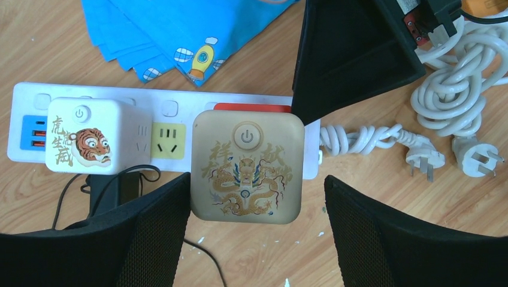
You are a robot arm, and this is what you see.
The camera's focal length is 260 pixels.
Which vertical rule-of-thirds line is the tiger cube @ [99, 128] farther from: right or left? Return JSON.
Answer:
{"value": "right"}
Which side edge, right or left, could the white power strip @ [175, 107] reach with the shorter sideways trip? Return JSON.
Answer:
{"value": "left"}
